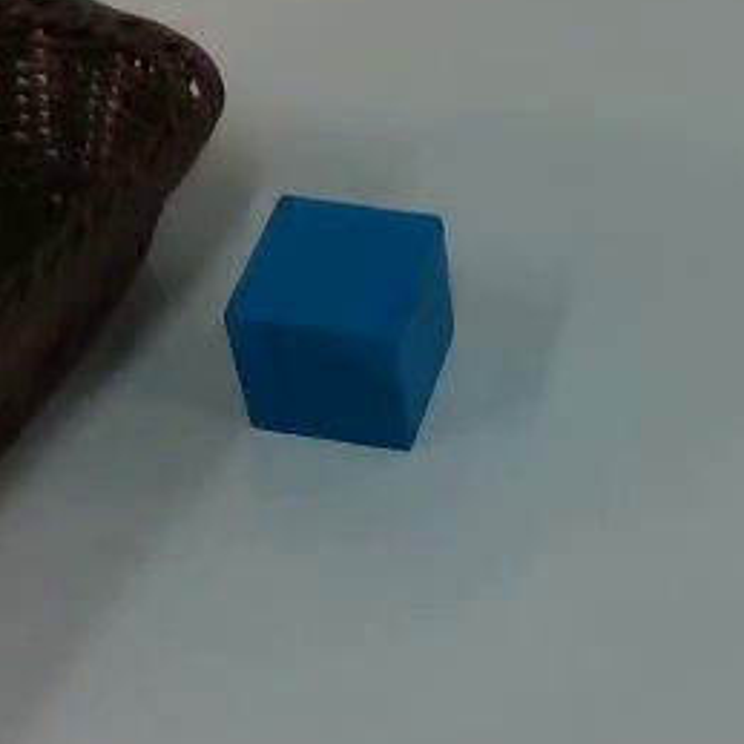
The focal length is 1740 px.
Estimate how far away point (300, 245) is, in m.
0.494
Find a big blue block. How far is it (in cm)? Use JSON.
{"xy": [340, 323], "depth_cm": 47.5}
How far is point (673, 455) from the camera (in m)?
0.503
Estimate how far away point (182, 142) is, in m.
0.516
